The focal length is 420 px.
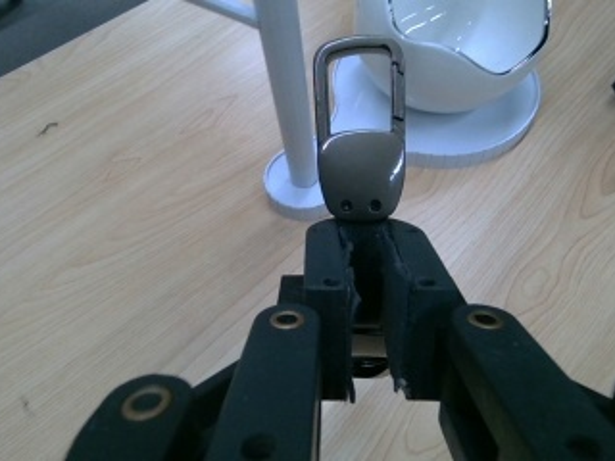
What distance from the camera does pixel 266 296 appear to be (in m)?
0.270

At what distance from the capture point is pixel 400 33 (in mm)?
254

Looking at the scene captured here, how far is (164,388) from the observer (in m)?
0.061

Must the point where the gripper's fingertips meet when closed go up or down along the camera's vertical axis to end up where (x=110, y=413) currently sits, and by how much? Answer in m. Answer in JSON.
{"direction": "down", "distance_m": 0.017}

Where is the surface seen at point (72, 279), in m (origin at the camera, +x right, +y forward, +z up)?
(-0.160, 0.288, -0.033)

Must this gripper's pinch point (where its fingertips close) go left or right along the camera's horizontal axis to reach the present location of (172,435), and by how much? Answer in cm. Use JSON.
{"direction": "left", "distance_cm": 3.0}

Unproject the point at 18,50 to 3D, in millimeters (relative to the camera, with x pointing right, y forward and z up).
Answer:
(-1014, 1481, 631)

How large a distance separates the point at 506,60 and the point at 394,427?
0.264m

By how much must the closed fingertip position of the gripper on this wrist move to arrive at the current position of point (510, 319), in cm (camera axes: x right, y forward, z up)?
(2.3, -4.2, -0.8)

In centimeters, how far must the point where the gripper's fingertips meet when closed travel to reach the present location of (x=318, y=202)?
17.5

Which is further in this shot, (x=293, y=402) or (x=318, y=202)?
(x=318, y=202)

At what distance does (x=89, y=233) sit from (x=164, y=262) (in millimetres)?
65

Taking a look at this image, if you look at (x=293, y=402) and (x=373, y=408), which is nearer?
(x=293, y=402)

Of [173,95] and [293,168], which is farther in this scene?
[173,95]

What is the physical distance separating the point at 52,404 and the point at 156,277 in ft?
0.304

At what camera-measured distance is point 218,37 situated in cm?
41.2

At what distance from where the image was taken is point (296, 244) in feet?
0.943

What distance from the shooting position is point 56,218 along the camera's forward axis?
0.314 m

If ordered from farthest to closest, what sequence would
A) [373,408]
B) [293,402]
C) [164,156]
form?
1. [164,156]
2. [373,408]
3. [293,402]

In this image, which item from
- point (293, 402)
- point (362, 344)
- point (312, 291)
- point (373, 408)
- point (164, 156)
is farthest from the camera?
point (164, 156)

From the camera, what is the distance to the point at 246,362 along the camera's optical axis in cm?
6.5

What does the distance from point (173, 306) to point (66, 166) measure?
0.163 meters

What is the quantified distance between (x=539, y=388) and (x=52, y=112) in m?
0.428

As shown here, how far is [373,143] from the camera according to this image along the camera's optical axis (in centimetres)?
10.4

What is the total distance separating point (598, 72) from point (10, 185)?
0.496 m

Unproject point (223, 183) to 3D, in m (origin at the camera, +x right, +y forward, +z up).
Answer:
(-0.063, 0.319, 0.036)

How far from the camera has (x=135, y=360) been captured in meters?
0.257
